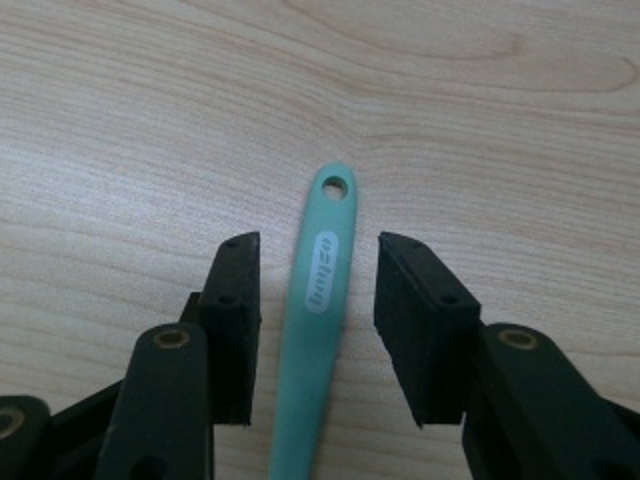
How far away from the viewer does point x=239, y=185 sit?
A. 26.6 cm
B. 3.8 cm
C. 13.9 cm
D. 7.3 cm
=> C. 13.9 cm
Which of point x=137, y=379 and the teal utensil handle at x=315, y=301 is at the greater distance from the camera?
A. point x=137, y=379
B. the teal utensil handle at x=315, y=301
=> B. the teal utensil handle at x=315, y=301
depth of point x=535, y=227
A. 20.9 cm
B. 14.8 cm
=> B. 14.8 cm
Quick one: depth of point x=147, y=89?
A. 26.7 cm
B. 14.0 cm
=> B. 14.0 cm
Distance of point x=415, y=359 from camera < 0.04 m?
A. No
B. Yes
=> A. No
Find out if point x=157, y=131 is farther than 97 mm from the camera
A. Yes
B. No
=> A. Yes
